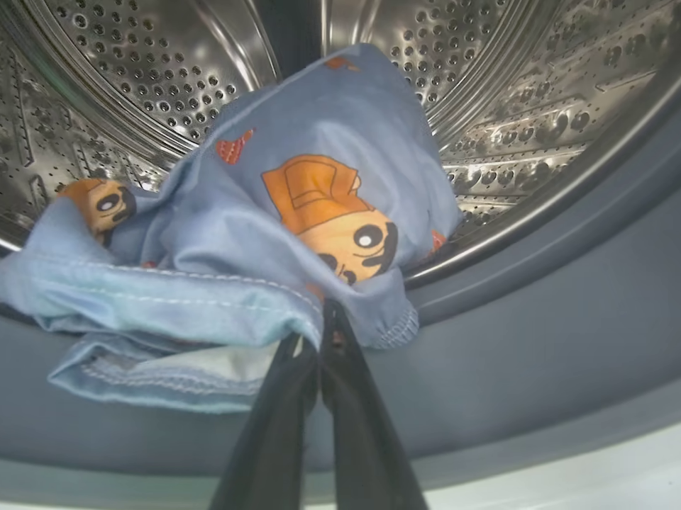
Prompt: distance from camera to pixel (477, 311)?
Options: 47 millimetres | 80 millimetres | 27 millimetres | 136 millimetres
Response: 136 millimetres

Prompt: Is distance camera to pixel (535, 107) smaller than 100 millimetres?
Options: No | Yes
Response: No

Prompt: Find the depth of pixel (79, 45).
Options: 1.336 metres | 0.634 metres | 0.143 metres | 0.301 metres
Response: 0.301 metres

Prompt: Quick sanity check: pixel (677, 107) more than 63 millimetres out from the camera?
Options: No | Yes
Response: Yes

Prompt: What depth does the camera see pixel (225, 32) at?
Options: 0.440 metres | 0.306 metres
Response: 0.306 metres

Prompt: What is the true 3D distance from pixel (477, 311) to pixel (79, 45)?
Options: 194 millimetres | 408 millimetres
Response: 408 millimetres

